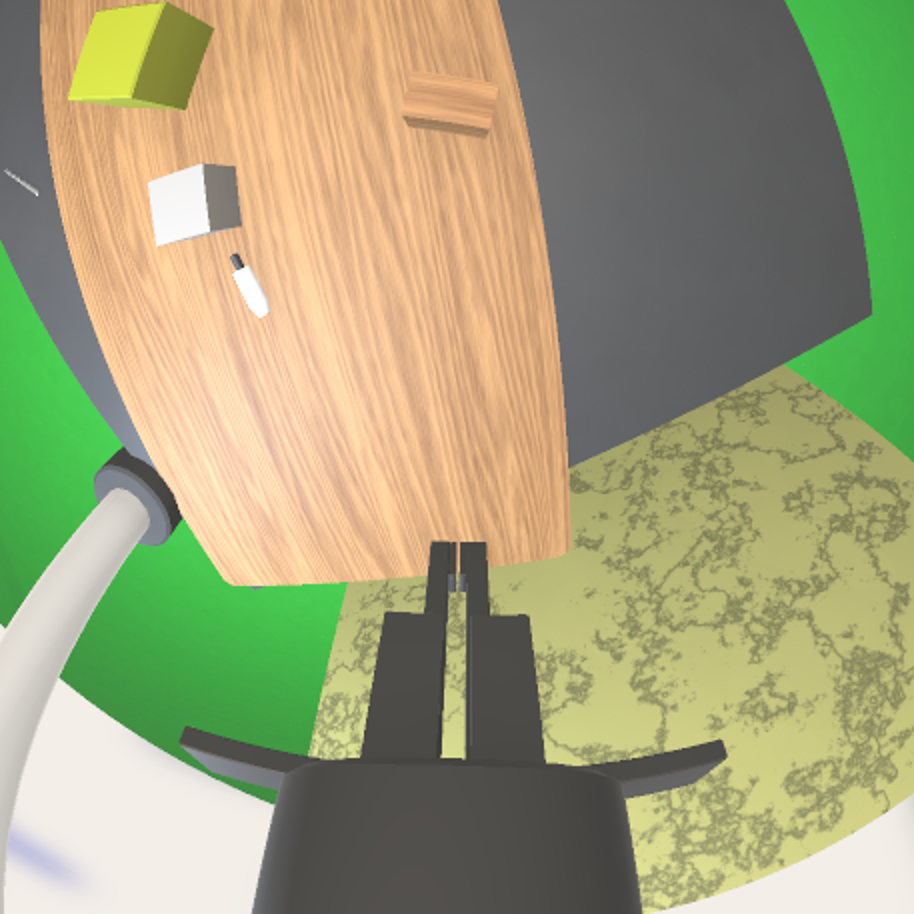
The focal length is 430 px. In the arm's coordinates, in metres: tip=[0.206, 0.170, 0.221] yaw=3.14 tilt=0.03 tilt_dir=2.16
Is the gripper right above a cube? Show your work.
Cube: pixel (147, 71)
Where the gripper would land: (458, 396)
Error right in the picture ≈ -0.161 m
Error up in the picture ≈ 0.213 m
Picture right, in the arm's axes = (cos(yaw), sin(yaw)) = (cos(3.14), sin(3.14)) = (-1.000, 0.002)
Picture up, in the arm's axes = (-sin(yaw), cos(yaw)) = (-0.002, -1.000)
Move = error right × picture right + error up × picture up = -0.161 × (-1.000, 0.002) + 0.213 × (-0.002, -1.000) = (0.161, -0.213) m
Target = tip + move = (0.206, 0.170) + (0.161, -0.213) = (0.367, -0.043) m
Distance to move = √(0.161² + (-0.213)²) = 0.267 m
Lined up (within 0.02 m)? 0.267 ≥ 0.02, so no
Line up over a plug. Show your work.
Plug: pixel (251, 287)
Where the gripper would land: (458, 396)
Error right in the picture ≈ -0.123 m
Error up in the picture ≈ 0.076 m
Picture right, in the arm's axes = (cos(yaw), sin(yaw)) = (cos(3.14), sin(3.14)) = (-1.000, 0.002)
Picture up, in the arm's axes = (-sin(yaw), cos(yaw)) = (-0.002, -1.000)
Move = error right × picture right + error up × picture up = -0.123 × (-1.000, 0.002) + 0.076 × (-0.002, -1.000) = (0.123, -0.076) m
Target = tip + move = (0.206, 0.170) + (0.123, -0.076) = (0.329, 0.094) m
Distance to move = √(0.123² + (-0.076)²) = 0.145 m
Lined up to begin with (within 0.02 m)? 0.145 ≥ 0.02, so no
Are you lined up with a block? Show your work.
Block: pixel (449, 105)
Where the gripper would land: (458, 396)
Error right in the picture ≈ -0.006 m
Error up in the picture ≈ 0.167 m
Picture right, in the arm's axes = (cos(yaw), sin(yaw)) = (cos(3.14), sin(3.14)) = (-1.000, 0.002)
Picture up, in the arm's axes = (-sin(yaw), cos(yaw)) = (-0.002, -1.000)
Move = error right × picture right + error up × picture up = -0.006 × (-1.000, 0.002) + 0.167 × (-0.002, -1.000) = (0.006, -0.167) m
Target = tip + move = (0.206, 0.170) + (0.006, -0.167) = (0.212, 0.003) m
Distance to move = √(0.006² + (-0.167)²) = 0.167 m
Lined up (within 0.02 m)? 0.167 ≥ 0.02, so no
